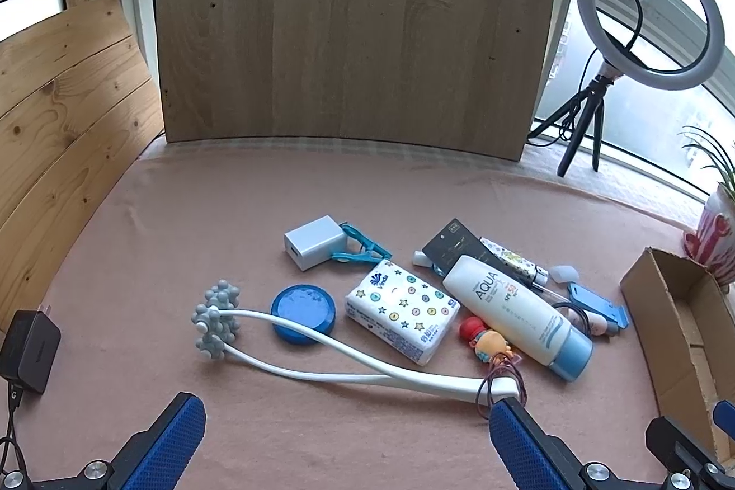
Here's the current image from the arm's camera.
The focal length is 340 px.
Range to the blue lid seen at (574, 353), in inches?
9.2 inches

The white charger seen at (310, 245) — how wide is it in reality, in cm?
3.7 centimeters

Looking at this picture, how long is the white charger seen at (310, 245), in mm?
52 millimeters

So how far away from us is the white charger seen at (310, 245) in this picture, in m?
0.290 meters

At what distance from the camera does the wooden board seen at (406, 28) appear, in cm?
34.3 centimeters

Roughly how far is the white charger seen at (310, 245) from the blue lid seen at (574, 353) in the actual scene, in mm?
241 millimeters

